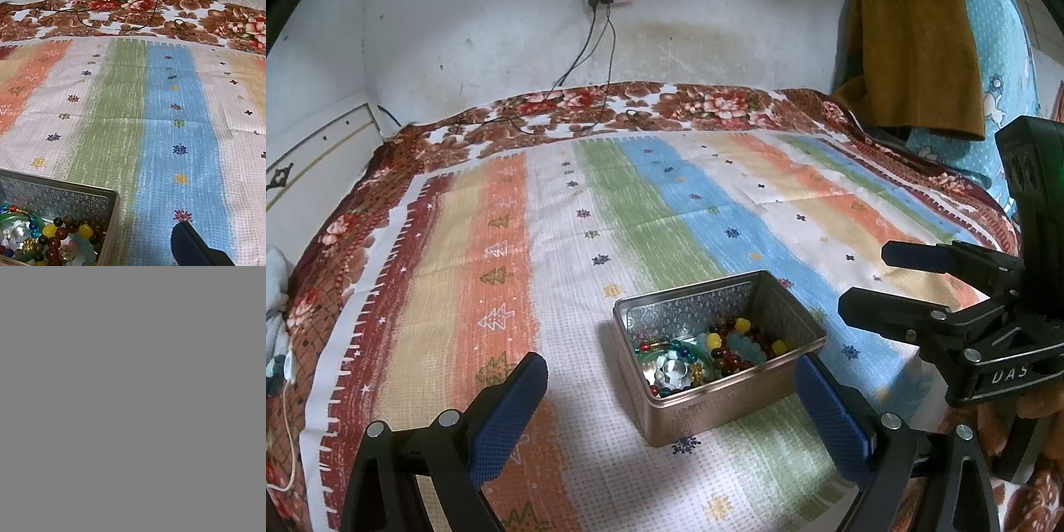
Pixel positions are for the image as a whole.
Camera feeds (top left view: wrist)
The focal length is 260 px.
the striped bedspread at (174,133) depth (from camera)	0.400 m
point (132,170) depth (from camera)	0.333 m
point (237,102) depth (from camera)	0.484 m
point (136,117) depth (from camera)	0.430 m
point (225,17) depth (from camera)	0.896 m
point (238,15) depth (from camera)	0.891 m
